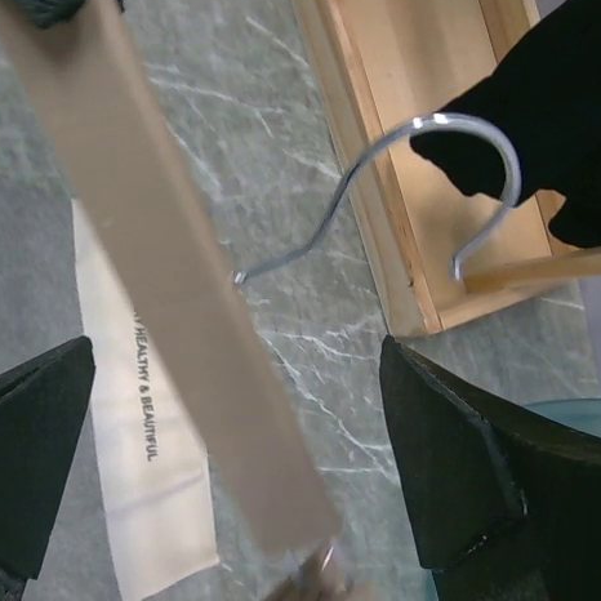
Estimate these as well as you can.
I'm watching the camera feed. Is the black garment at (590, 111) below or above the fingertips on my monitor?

Above.

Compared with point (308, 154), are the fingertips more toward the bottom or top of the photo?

Bottom.

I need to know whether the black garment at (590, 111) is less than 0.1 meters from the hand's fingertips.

No.

